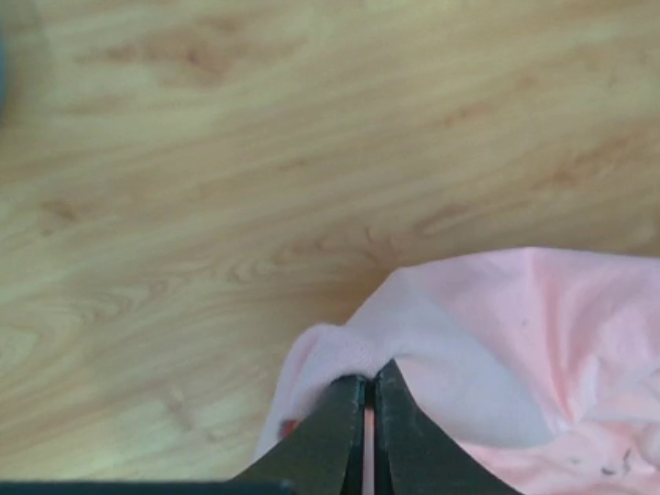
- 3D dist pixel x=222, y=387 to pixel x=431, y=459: 42.6 centimeters
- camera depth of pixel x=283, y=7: 51.8 centimeters
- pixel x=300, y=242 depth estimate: 50.1 centimeters
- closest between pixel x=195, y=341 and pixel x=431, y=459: Pixel x=431, y=459
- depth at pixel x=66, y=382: 47.9 centimeters
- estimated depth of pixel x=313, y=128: 51.0 centimeters
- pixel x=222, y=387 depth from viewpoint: 48.7 centimeters
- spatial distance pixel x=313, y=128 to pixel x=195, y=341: 19.6 centimeters
